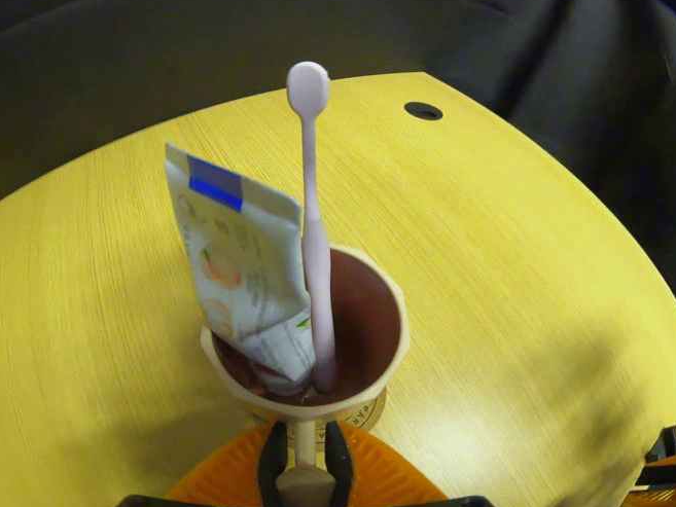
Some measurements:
From the camera's viewpoint, the closer of the pale pink toothbrush seen at <313, 221> and the white toothpaste tube seen at <241, 257> is the white toothpaste tube.
The range from the camera to the point at <161, 268> is 24.1 centimetres.
The depth gap between the point at <197, 373> and the farther point at <460, 171> is 14.9 centimetres.
